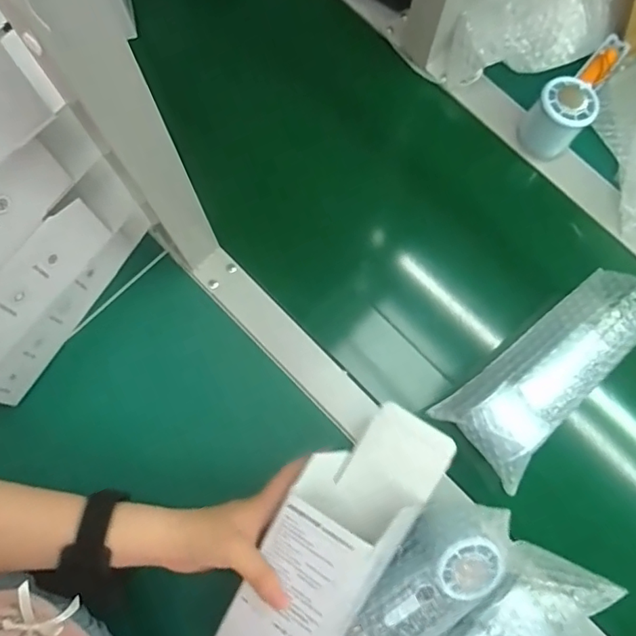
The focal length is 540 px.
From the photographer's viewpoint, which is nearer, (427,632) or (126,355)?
(427,632)

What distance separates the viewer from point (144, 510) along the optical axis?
1.301 ft

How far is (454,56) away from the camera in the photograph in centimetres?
59.1

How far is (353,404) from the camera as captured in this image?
1.727 ft

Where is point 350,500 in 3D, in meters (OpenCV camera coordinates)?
(0.027, 0.151, 0.441)

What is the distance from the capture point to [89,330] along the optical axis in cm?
53.5

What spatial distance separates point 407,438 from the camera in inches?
17.31

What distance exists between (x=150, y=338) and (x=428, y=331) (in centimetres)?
94.1

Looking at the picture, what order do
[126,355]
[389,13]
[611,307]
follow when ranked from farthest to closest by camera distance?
[389,13] > [126,355] > [611,307]

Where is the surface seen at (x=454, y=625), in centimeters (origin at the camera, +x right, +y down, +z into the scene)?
(11.1, 25.1, 43.0)

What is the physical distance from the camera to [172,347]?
1.773 feet

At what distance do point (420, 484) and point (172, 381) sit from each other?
0.26m

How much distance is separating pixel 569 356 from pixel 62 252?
1.449 ft

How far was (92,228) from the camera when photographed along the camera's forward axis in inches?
17.95

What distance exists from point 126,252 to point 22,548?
294mm

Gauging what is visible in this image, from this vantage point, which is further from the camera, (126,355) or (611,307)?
(126,355)

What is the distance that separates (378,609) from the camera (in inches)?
17.29

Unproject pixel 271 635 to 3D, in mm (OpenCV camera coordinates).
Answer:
(-37, 254, 421)

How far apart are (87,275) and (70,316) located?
0.04m

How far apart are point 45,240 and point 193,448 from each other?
23.3cm

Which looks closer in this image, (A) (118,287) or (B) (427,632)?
(B) (427,632)

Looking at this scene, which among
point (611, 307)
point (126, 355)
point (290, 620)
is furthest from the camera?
point (126, 355)

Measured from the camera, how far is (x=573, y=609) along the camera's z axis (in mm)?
426
